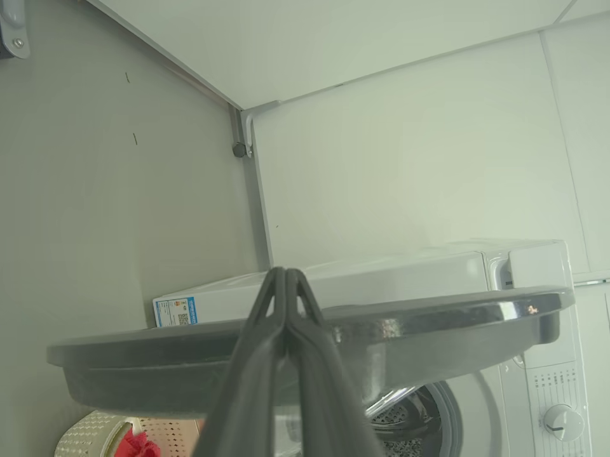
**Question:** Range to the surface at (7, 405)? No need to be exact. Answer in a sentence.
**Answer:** The depth is 385 millimeters.

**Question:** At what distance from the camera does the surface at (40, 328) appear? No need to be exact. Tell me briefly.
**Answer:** About 450 millimeters from the camera.

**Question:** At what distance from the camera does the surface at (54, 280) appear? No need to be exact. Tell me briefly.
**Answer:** Roughly 486 millimeters from the viewpoint.

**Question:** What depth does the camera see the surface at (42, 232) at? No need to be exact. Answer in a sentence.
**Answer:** It's about 484 millimeters away.

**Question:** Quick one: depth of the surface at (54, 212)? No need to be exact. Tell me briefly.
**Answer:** 510 millimeters from the camera.

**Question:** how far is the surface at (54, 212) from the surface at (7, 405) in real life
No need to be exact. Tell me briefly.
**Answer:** Straight line: 300 millimeters.

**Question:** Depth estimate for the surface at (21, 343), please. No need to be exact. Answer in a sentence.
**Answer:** The depth is 419 millimeters.

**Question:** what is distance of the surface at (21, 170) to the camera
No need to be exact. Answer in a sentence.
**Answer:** I'd estimate 467 millimeters.

